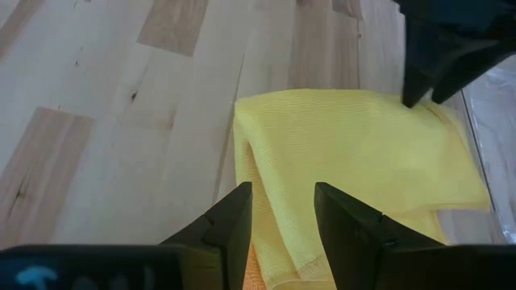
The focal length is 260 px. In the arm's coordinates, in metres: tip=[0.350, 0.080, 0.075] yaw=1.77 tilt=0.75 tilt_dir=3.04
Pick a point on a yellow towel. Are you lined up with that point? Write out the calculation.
Yellow towel: at (341, 138)
Going straight down, the gripper lands at: (240, 213)
Error right in the picture ≈ 0.077 m
Error up in the picture ≈ 0.059 m
Picture right, in the arm's axes = (cos(yaw), sin(yaw)) = (cos(1.77), sin(1.77)) = (-0.198, 0.980)
Picture up, in the arm's axes = (-sin(yaw), cos(yaw)) = (-0.980, -0.198)
Move = error right · picture right + error up · picture up = 0.077 · (-0.198, 0.980) + 0.059 · (-0.980, -0.198) = (-0.073, 0.064) m
New position = tip + move = (0.350, 0.080) + (-0.073, 0.064) = (0.277, 0.144) m
Distance to move = √((-0.073)² + 0.064²) = 0.097 m
Lined up (within 0.02 m)? 0.097 ≥ 0.02, so no
